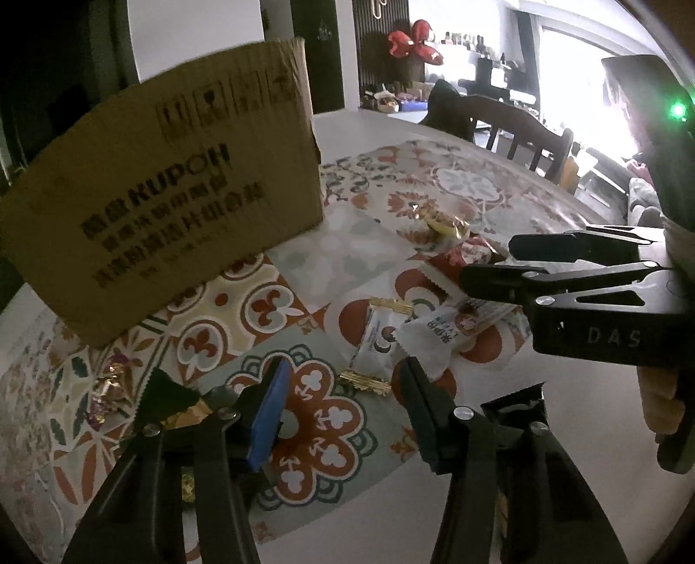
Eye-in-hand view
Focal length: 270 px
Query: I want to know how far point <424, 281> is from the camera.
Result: ~170 mm.
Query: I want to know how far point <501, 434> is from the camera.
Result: ~66 mm.
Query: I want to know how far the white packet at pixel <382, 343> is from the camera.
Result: ~133 mm.
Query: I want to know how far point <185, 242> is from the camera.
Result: ~150 mm.
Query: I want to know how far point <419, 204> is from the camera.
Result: ~230 mm.
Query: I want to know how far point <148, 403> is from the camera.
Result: ~111 mm.
